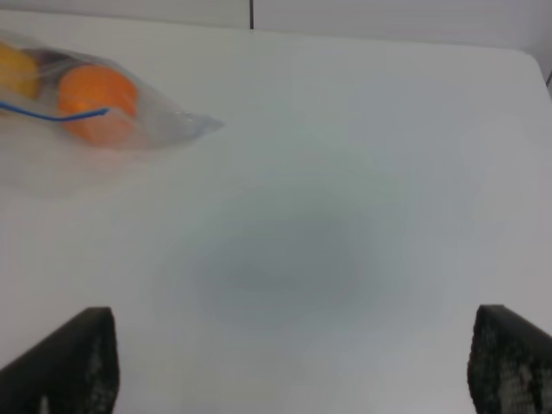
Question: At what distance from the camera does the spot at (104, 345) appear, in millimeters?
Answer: About 122 mm.

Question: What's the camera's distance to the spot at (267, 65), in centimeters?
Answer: About 58.6 cm.

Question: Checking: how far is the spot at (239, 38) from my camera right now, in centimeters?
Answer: About 62.0 cm.

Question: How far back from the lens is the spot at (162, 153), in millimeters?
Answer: About 491 mm.

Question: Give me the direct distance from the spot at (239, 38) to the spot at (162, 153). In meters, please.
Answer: About 0.208 m.

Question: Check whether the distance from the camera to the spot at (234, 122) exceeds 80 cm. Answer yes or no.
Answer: No.

